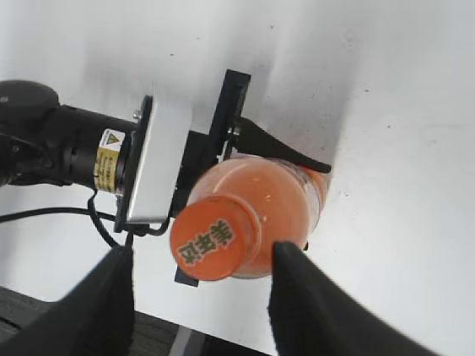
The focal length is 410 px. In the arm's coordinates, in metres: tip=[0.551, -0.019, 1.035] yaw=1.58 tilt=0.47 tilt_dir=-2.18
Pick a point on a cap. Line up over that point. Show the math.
Cap: pixel (208, 238)
Spot straight below the gripper: (227, 251)
Error right in the picture ≈ -0.007 m
Error up in the picture ≈ 0.004 m
Picture right, in the arm's axes = (cos(yaw), sin(yaw)) = (cos(1.58), sin(1.58)) = (-0.009, 1.000)
Picture up, in the arm's axes = (-sin(yaw), cos(yaw)) = (-1.000, -0.009)
Move = error right × picture right + error up × picture up = -0.007 × (-0.009, 1.000) + 0.004 × (-1.000, -0.009) = (-0.004, -0.007) m
New position = tip + move = (0.551, -0.019) + (-0.004, -0.007) = (0.547, -0.026) m
Distance to move = √((-0.004)² + (-0.007)²) = 0.008 m
Lined up already (within 0.02 m)? 0.008 < 0.02, so yes
